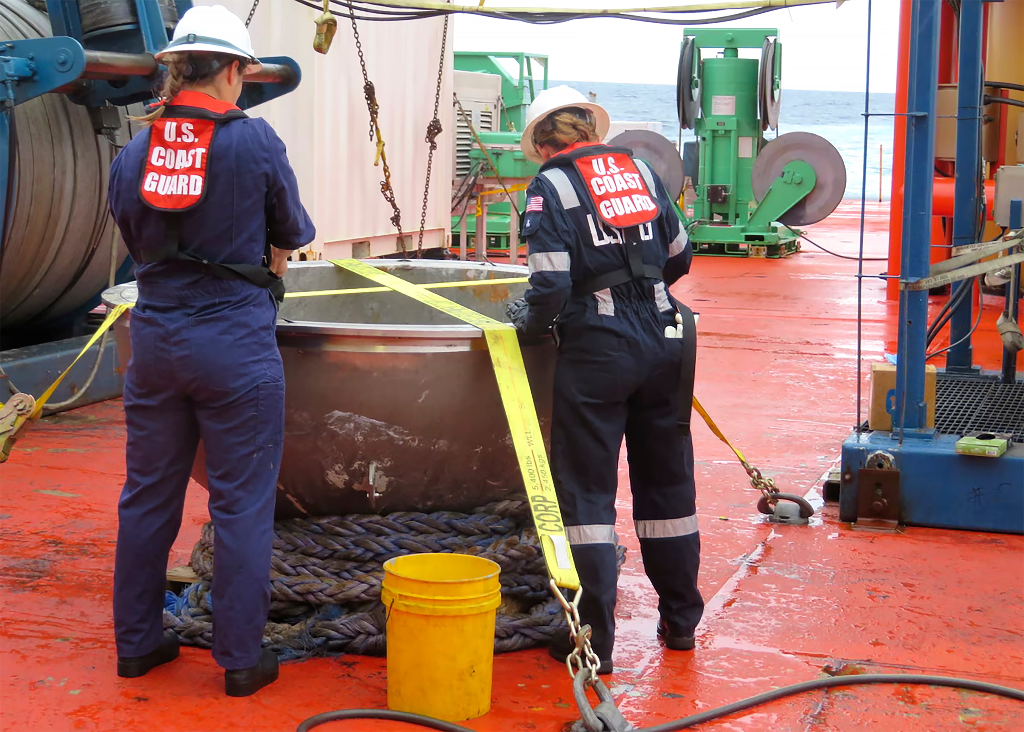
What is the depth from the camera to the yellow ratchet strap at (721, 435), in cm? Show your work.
Edge pixels: (692, 400), (745, 464)
Physical size parallel to the image plane ≈ 32.2 cm
Size in pixels = √((745 - 692)² + (464 - 400)²) = 83 px
Focal length ≈ 1150 px
Depth = focal length × physical size / size in pixels = 1150 × 32.2 / 83 = 446.1 cm
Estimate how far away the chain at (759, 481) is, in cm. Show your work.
Edge pixels: (742, 458), (766, 505)
Physical size parallel to the image plane ≈ 23.0 cm
Size in pixels = √((766 - 742)² + (505 - 458)²) = 53 px
Depth = focal length × physical size / size in pixels = 1150 × 23.0 / 53 = 499.1 cm
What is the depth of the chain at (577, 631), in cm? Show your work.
Edge pixels: (549, 579), (574, 683)
Physical size parallel to the image plane ≈ 28.5 cm
Size in pixels = √((574 - 549)² + (683 - 579)²) = 107 px
Depth = focal length × physical size / size in pixels = 1150 × 28.5 / 107 = 306.3 cm
